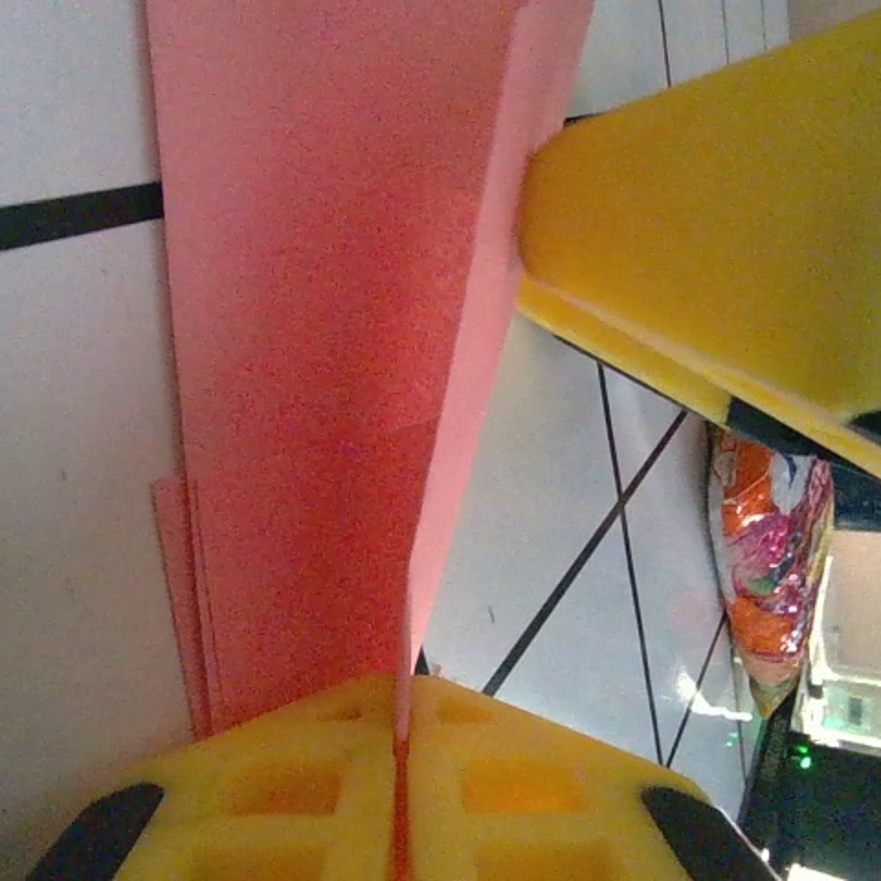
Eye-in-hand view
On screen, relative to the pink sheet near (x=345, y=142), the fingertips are lower.
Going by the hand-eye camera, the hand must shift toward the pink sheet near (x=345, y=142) up.
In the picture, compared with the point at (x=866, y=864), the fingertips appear higher.
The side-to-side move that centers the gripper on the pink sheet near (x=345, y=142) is 0.3 inches to the left.
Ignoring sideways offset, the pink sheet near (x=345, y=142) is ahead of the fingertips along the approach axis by 1.4 inches.
